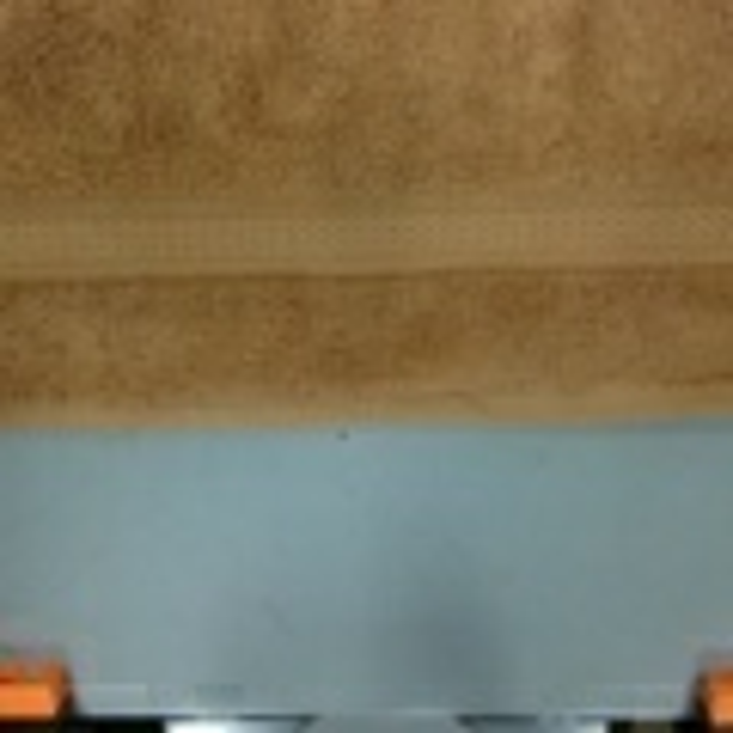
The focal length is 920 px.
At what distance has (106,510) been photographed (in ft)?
1.177

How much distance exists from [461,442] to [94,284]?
142mm

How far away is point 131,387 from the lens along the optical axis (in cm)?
32.8

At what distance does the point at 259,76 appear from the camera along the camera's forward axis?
0.941 ft

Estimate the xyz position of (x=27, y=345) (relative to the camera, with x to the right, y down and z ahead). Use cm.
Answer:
(-12.7, -1.7, 32.2)

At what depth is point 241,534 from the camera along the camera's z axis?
0.363 metres

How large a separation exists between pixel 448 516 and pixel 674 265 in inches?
4.96

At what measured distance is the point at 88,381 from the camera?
327 millimetres

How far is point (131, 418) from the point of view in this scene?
332mm

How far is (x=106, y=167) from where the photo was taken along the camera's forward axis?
0.980 ft

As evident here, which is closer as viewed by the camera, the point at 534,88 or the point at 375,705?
the point at 534,88

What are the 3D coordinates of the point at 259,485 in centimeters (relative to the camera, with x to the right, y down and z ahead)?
(-5.2, 3.5, 35.4)

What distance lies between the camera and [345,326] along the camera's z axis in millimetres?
318

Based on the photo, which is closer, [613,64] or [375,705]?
[613,64]

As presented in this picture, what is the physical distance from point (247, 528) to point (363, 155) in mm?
152

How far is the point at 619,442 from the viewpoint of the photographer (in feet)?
1.136

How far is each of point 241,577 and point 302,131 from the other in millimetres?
177

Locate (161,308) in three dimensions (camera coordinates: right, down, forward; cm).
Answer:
(-8.0, -3.0, 31.7)

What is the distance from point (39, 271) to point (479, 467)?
0.170 metres

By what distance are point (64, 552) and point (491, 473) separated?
0.170m
